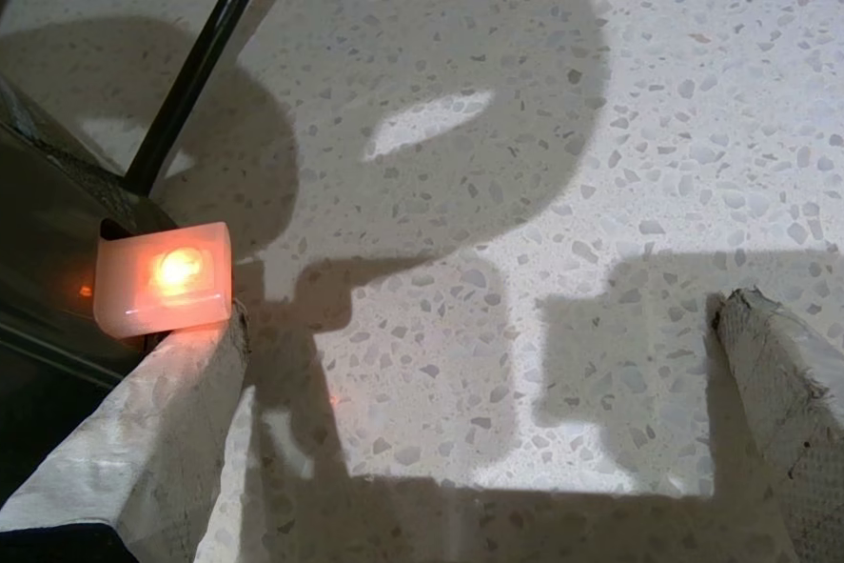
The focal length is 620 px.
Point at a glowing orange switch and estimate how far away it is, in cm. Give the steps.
Position in the image: (184, 303)
Edge pixels: (91, 292), (231, 270)
Size in the image = √((231 − 91)² + (292 − 270)²) = 142 px
Physical size ≈ 2.3 cm
Depth = focal length × physical size ÷ size in the image = 620 × 2.3 ÷ 142 = 10.0 cm
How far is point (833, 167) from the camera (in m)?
0.14
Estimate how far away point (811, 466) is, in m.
0.09
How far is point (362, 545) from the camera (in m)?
0.13
